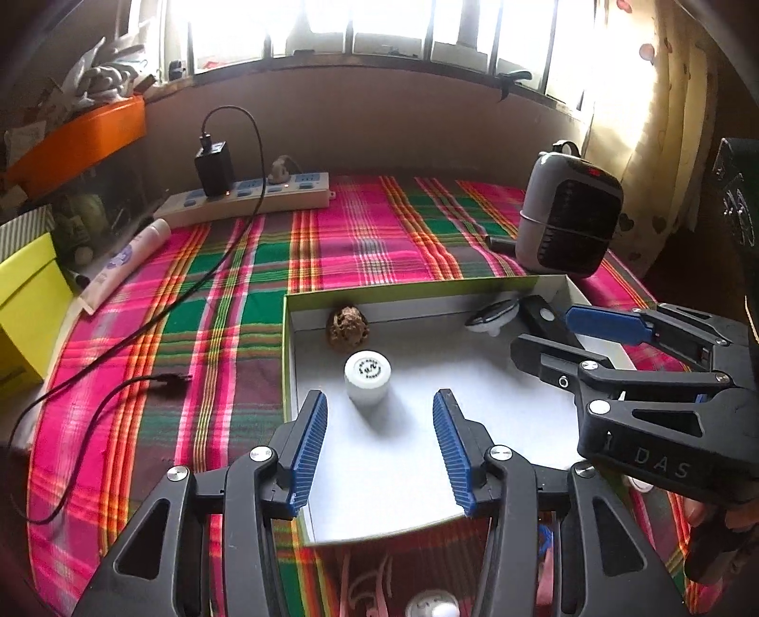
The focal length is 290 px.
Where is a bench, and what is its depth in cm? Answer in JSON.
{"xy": [360, 237], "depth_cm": 30.1}
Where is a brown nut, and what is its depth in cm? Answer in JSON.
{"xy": [347, 327], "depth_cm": 17.7}
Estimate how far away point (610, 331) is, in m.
0.131
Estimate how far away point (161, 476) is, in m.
0.122
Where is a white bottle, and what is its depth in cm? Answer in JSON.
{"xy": [367, 382], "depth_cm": 16.0}
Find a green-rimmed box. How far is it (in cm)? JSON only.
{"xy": [288, 351], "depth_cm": 16.2}
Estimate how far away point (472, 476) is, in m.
0.070
